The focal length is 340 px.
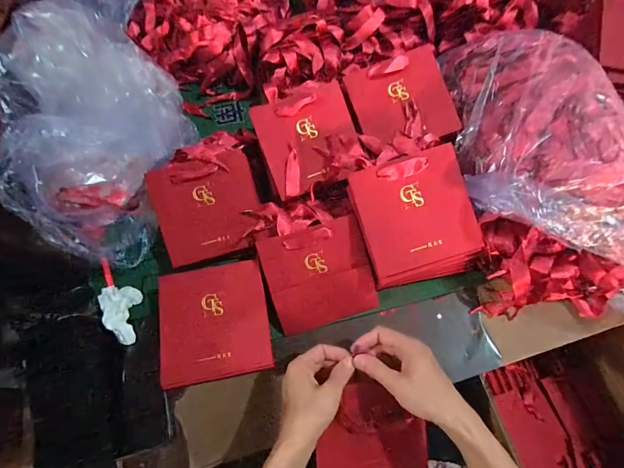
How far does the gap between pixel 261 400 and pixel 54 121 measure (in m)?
0.47

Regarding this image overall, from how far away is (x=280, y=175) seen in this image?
1.601 feet

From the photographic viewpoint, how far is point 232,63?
63.1cm

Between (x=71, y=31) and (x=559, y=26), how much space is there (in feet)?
2.54

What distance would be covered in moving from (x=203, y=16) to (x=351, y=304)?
1.836 feet

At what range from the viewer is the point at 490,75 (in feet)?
1.60

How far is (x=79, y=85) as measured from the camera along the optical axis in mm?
471

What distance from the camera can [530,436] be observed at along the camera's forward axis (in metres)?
0.64

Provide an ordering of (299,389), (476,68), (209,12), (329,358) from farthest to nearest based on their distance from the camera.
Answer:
(209,12), (476,68), (329,358), (299,389)

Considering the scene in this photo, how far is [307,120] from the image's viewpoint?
1.622 feet

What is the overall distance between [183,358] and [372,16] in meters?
0.60

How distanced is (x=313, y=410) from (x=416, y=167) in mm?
309

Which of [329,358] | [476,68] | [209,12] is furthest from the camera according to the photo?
[209,12]

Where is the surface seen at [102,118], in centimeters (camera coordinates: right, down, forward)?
(-29.4, -16.2, 47.3)

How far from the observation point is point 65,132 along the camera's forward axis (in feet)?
1.50

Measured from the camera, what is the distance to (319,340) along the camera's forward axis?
47.5 centimetres

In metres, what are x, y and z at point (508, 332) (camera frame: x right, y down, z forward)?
(0.269, 0.135, 0.463)

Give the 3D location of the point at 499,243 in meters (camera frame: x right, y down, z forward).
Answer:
(0.239, 0.012, 0.432)

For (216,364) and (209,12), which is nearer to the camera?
(216,364)

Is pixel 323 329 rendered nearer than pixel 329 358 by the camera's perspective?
No

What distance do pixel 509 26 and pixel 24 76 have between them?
747 mm

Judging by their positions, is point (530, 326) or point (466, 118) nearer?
point (530, 326)

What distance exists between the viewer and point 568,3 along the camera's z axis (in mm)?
612
